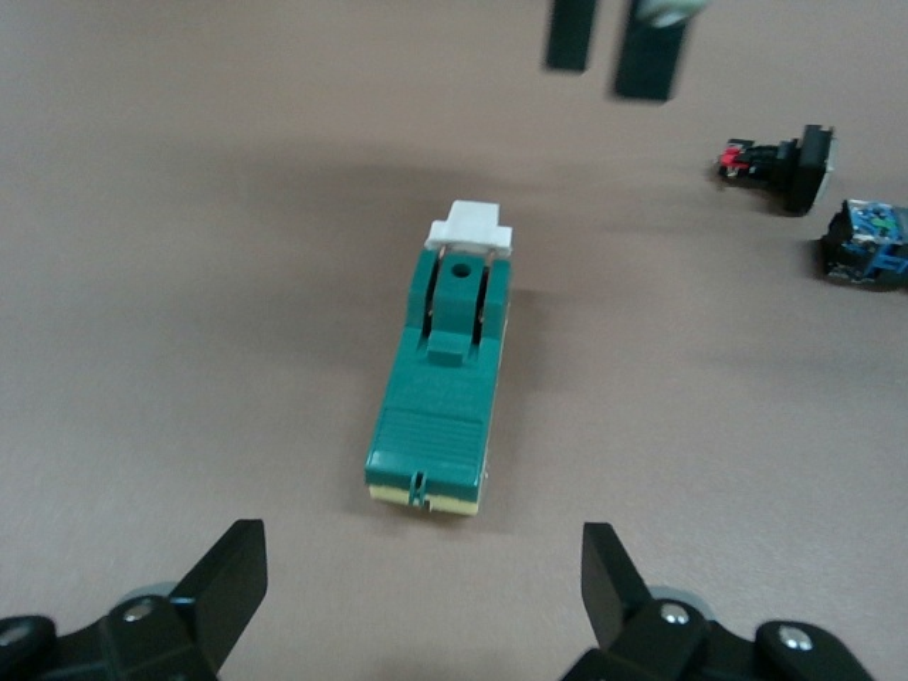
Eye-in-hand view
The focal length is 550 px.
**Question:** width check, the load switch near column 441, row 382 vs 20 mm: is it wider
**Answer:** Yes

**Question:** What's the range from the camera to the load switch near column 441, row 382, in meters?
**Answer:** The depth is 0.223 m.

